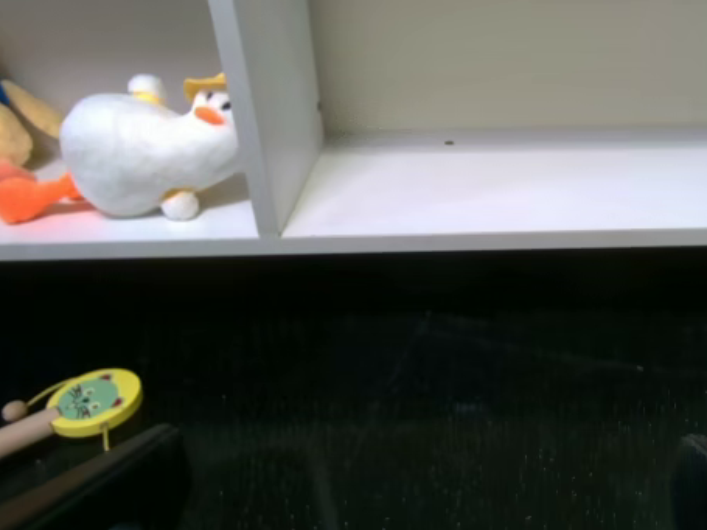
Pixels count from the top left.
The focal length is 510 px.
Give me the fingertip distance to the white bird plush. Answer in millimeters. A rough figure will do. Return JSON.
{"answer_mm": 295}
